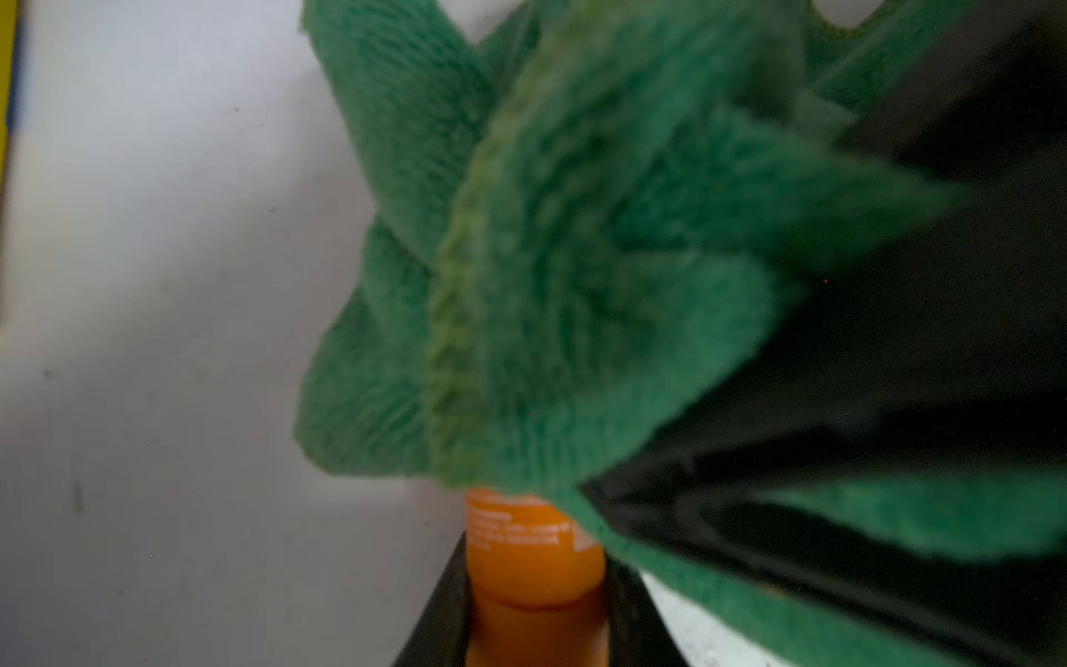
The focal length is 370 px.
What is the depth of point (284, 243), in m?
0.099
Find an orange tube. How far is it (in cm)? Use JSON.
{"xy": [535, 561], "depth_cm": 7.0}
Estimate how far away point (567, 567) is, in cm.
7.1
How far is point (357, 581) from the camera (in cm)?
9.5
